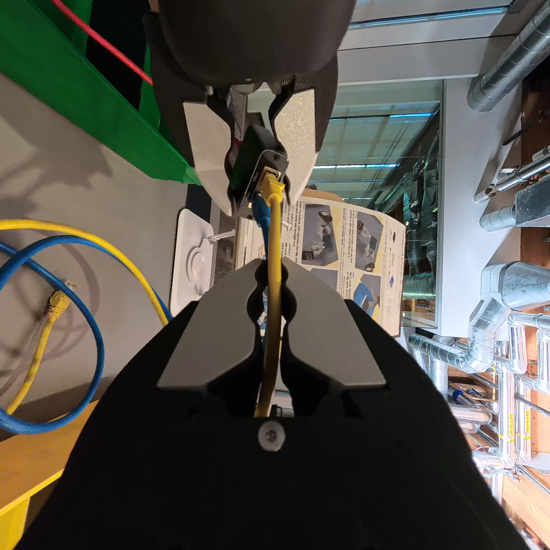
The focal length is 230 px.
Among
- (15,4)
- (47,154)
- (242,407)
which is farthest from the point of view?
(47,154)

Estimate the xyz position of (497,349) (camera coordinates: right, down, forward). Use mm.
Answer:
(2394, 801, 2487)

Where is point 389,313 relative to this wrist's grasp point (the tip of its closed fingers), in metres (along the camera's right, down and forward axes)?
(0.271, 0.098, 0.398)

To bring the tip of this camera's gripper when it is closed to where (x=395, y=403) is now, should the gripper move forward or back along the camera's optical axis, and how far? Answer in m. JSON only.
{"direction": "back", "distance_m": 0.085}

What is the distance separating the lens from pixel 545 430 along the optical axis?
2.307 meters

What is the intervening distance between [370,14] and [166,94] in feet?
11.936

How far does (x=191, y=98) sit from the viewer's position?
0.128 metres

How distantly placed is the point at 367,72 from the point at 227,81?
3613 millimetres

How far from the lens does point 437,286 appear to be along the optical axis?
102.60 inches

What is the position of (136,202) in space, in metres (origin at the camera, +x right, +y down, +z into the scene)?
(-0.210, -0.111, 0.351)

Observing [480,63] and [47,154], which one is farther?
[480,63]

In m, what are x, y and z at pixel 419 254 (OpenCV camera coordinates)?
(2.568, -0.358, 4.092)

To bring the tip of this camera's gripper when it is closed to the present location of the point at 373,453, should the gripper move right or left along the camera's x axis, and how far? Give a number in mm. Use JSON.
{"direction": "right", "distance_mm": 22}

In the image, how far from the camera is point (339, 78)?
2699mm

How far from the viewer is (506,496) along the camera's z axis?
7.009ft

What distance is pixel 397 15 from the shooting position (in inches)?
94.77

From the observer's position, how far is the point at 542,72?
2.480 meters

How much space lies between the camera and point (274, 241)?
0.385 feet

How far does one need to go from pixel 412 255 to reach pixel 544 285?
238.6 cm

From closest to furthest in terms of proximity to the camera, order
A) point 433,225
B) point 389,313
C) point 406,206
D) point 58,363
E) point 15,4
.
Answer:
1. point 15,4
2. point 58,363
3. point 389,313
4. point 433,225
5. point 406,206

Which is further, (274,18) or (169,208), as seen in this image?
(169,208)

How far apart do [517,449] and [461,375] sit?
4.683 feet

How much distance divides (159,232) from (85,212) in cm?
13.6

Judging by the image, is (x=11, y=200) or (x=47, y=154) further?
(x=47, y=154)

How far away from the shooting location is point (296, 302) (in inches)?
3.74

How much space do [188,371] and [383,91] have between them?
3.935 meters

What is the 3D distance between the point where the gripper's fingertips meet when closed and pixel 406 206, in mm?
5000
